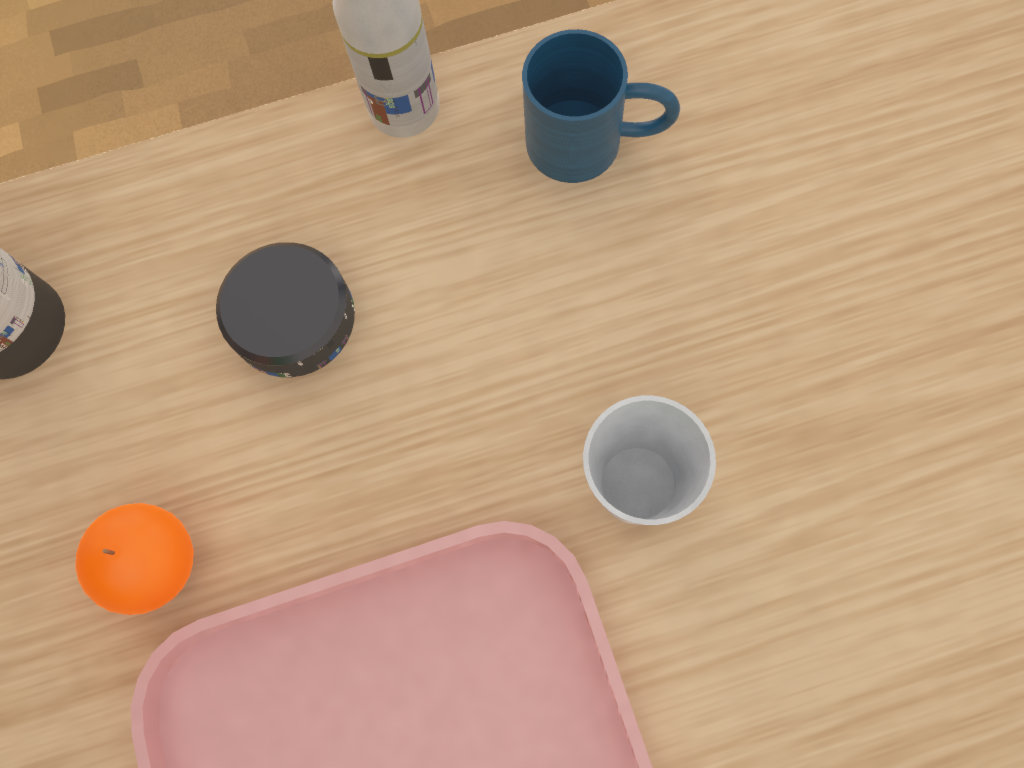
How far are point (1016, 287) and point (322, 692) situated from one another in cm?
51.4

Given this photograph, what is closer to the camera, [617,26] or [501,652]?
[501,652]

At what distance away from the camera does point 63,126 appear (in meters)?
1.51

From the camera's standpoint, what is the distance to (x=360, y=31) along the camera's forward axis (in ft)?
1.85

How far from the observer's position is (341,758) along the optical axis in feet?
1.82

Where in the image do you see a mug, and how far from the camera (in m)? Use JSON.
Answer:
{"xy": [582, 89], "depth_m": 0.657}

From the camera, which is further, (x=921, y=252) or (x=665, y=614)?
(x=921, y=252)

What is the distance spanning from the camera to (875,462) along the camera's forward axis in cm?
59.3

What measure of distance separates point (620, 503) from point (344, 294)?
0.22 metres

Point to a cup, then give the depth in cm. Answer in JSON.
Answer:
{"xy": [649, 460], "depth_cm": 59.5}

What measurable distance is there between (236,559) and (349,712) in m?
0.12

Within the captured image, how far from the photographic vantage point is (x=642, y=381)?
0.61 meters

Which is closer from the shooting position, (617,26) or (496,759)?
(496,759)

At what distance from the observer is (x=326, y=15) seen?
155.3cm

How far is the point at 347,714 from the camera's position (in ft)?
1.84

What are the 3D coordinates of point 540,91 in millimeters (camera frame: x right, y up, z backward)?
(19, 200, -644)

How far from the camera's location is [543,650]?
56.7 centimetres

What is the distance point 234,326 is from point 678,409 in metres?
0.28

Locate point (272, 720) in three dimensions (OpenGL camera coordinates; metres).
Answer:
(-0.143, -0.201, -0.562)
